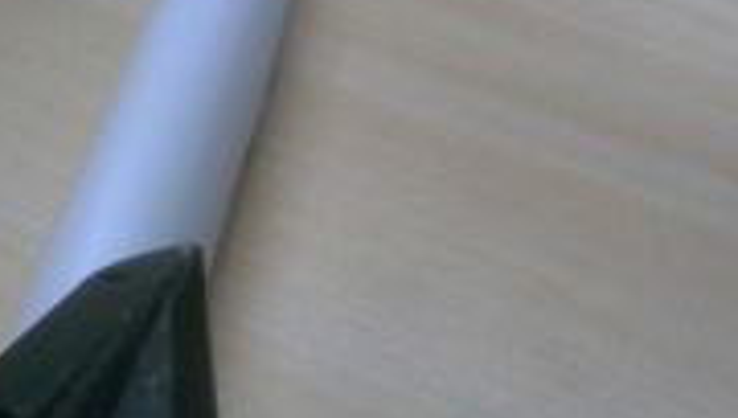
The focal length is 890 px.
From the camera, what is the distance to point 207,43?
6.44 inches

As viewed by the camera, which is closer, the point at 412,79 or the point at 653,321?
the point at 653,321

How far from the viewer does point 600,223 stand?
6.04 inches

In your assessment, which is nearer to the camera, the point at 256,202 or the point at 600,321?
the point at 600,321

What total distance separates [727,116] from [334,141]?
74 mm

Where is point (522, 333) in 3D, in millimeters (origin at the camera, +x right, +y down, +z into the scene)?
(26, 21, 145)

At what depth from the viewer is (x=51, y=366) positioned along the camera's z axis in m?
0.072

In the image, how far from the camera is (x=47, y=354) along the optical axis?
74 millimetres

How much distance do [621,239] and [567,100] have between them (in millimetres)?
32

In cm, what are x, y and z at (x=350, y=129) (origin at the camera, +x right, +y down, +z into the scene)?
(-0.3, -1.5, 17.3)

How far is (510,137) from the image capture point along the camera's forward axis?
0.166 meters

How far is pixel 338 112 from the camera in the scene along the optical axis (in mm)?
175

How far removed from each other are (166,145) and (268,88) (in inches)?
1.33

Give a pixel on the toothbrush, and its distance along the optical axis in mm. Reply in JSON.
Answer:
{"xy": [178, 100], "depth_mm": 158}

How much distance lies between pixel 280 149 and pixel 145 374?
95mm

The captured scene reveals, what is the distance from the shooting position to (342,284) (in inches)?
6.12

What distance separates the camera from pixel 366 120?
0.567ft
